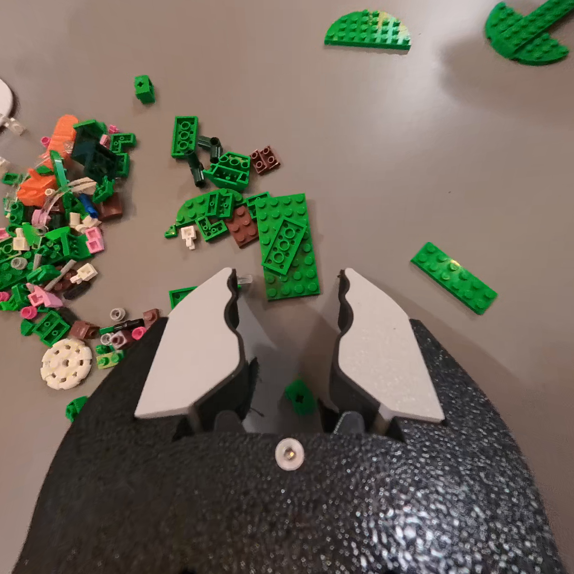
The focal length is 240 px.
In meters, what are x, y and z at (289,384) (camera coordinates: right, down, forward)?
(0.001, 0.055, 0.137)

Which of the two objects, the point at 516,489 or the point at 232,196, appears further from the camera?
the point at 232,196

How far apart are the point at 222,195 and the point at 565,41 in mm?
273

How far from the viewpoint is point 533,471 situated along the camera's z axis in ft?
0.40

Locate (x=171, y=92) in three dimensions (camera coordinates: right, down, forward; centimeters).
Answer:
(-8.8, -14.7, 18.2)

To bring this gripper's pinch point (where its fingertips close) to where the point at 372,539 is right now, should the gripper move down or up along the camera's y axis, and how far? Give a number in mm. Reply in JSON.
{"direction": "down", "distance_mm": 51}

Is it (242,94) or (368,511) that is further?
(242,94)

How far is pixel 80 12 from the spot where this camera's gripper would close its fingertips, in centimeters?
28.7

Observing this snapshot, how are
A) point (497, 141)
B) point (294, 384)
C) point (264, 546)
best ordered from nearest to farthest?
point (264, 546) → point (294, 384) → point (497, 141)

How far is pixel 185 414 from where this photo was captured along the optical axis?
2.39 inches

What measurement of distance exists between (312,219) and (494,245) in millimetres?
112

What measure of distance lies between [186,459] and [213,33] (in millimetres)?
279

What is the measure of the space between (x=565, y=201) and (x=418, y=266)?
0.10 meters

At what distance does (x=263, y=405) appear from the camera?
0.14 m

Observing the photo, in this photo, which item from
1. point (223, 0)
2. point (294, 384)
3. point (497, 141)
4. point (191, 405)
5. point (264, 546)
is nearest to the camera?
point (264, 546)

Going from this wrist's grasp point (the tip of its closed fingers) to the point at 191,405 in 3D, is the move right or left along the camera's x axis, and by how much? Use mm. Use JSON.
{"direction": "left", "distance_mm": 25}

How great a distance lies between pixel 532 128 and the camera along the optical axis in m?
0.16

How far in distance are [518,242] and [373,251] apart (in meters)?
0.09

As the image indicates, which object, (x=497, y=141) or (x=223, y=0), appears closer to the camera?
(x=497, y=141)

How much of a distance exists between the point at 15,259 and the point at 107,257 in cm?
5.3

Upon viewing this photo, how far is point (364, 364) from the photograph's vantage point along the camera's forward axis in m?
0.07

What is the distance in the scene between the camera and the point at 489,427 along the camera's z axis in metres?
0.06

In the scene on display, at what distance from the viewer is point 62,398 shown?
5.52 inches

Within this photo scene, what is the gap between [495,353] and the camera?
0.442 feet

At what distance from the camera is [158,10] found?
0.654 ft

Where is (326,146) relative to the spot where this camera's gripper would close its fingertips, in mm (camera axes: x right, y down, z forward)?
(27, -88, 23)

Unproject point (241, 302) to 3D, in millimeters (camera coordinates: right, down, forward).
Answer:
(-28, 10, 147)
